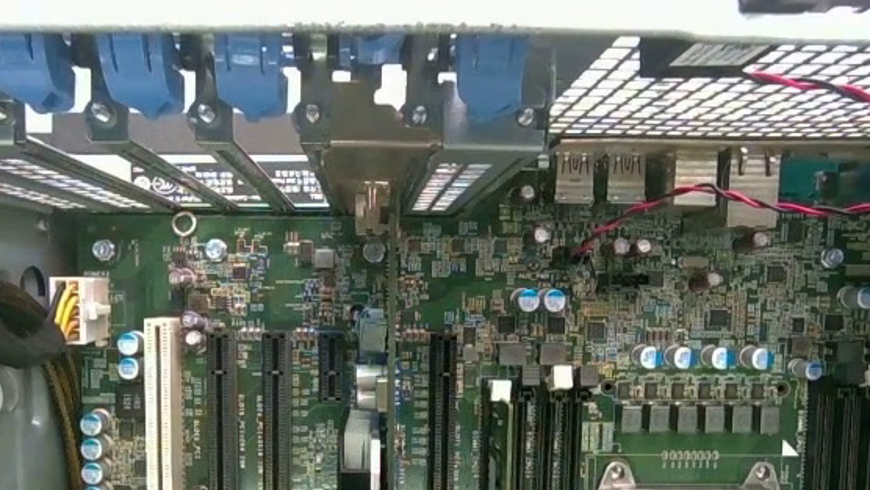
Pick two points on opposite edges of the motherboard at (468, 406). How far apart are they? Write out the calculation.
Actual size ≈ 28.3 cm
Opposite edges: (84, 391), (833, 421)
Size in pixels = √((833 - 84)² + (421 - 391)²) = 750 px
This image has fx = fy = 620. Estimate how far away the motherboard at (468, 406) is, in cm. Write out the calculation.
Distance = focal length × actual size / size in pixels = 620 × 28.3 / 750 = 23.4 cm
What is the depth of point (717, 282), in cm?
21.5
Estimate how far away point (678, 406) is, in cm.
22.9
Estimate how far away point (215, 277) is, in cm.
22.8
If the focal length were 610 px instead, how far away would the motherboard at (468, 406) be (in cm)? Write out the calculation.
Distance = focal length × actual size / size in pixels = 610 × 28.3 / 750 = 23.0 cm
